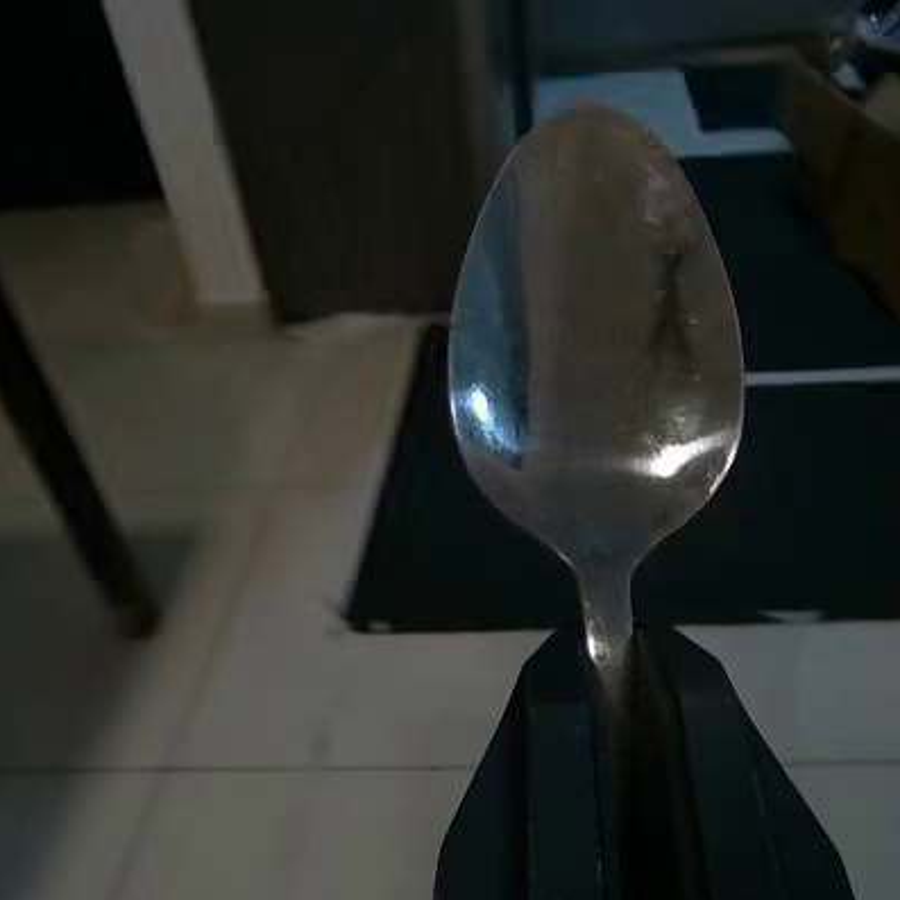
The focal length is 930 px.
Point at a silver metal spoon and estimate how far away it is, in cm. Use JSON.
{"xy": [595, 375], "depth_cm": 11.7}
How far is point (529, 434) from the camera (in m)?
0.119
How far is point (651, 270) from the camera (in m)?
0.119
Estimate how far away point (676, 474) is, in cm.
11.8
